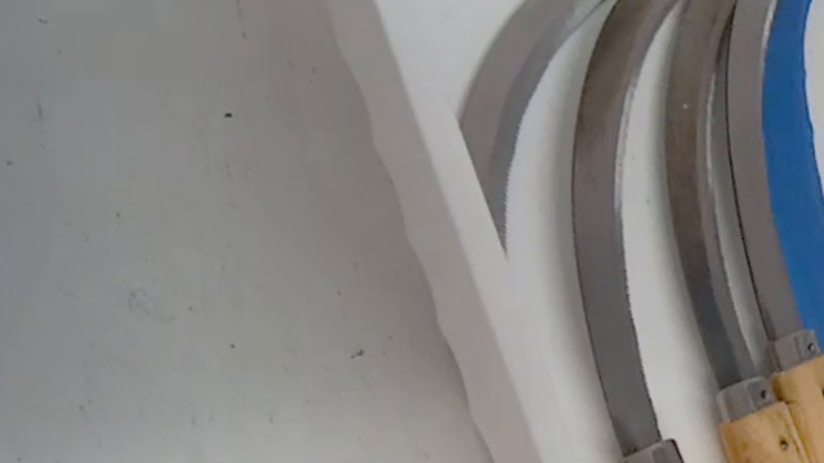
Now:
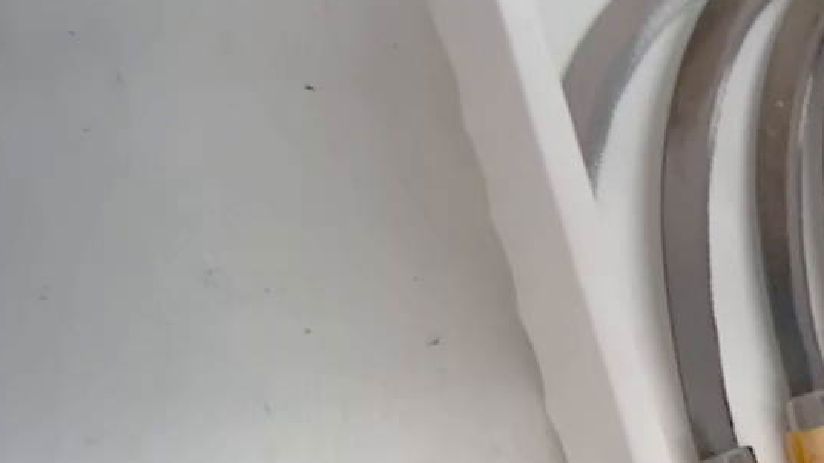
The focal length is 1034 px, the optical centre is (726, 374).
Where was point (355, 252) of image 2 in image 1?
[278, 269]
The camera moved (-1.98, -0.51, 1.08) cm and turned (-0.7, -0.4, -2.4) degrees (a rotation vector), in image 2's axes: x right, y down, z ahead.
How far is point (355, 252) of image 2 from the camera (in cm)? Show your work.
Match in image 1: (278, 269)
Lens distortion: small
Corrected for the turn = (278, 269) rotated by (0.7, 0.4, 2.4) degrees = (291, 238)
Disparity in x = 291 − 355 = -64 px
Pixels from centre = 291 − 726 = -435 px
Depth = (focal length × move right − pixels from centre × move ahead) / disparity = (1034 × (-1.98) − (-435) × 1.08) / (-64) = (-2047.32 − (-469.8)) / (-64) = -1577.52 / (-64) = 24.6 cm
